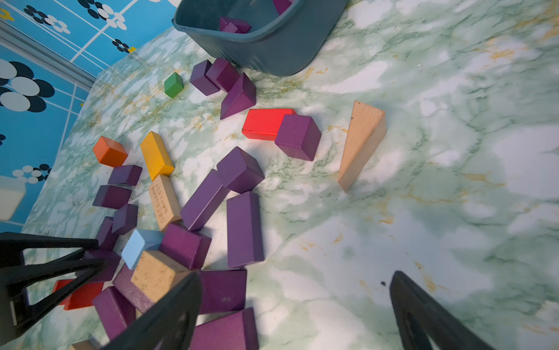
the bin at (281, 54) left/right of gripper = left
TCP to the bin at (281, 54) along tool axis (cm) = 17
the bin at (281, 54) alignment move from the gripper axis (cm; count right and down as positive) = [-1, -10]
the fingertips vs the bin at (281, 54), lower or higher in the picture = lower
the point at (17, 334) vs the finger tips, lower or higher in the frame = lower
